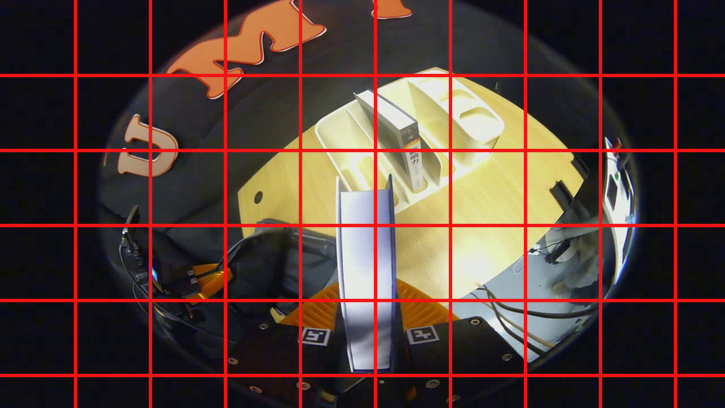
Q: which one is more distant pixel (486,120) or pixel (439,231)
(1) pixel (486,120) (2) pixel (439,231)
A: 2
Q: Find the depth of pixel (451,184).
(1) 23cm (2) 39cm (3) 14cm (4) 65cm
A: 2
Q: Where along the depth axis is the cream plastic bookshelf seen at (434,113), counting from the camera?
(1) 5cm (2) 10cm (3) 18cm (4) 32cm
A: 4
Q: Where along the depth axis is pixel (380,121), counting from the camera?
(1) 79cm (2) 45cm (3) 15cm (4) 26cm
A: 4
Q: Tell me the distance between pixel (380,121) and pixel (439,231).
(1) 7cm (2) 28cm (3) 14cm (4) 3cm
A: 2
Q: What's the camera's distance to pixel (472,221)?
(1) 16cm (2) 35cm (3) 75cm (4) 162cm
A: 2
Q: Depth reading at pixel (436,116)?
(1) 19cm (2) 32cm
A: 2
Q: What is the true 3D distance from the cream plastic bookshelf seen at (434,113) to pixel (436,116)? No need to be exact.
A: 1cm
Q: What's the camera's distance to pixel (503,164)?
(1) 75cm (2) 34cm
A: 2
